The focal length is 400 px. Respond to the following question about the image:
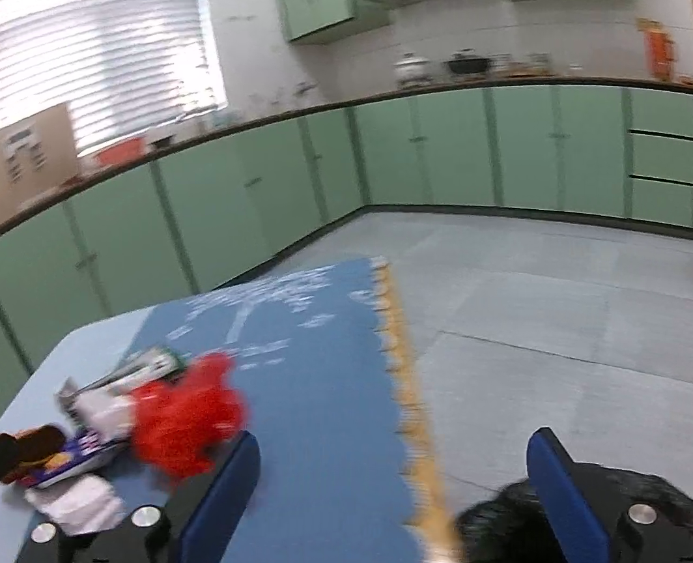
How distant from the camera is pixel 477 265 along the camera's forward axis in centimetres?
163.9

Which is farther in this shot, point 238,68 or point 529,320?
point 238,68

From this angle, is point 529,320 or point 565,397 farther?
point 529,320

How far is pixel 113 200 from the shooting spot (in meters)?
1.471

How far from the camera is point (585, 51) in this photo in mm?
1814

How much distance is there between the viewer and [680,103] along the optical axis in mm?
1233

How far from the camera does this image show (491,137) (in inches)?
78.50

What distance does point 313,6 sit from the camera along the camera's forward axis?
2370 millimetres

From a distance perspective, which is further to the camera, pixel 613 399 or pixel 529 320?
pixel 529 320

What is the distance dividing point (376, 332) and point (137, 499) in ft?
0.846

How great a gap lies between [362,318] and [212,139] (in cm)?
171.3

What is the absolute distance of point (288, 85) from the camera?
274.0 cm

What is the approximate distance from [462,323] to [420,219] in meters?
1.230

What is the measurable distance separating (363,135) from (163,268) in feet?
5.033

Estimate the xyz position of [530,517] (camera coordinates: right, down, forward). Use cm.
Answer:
(19.2, 24.9, 33.8)

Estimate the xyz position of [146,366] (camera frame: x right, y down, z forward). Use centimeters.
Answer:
(-19.9, 7.7, 35.2)

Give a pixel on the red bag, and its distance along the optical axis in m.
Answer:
(184, 415), 0.219 m

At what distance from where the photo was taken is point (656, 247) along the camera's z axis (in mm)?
1452
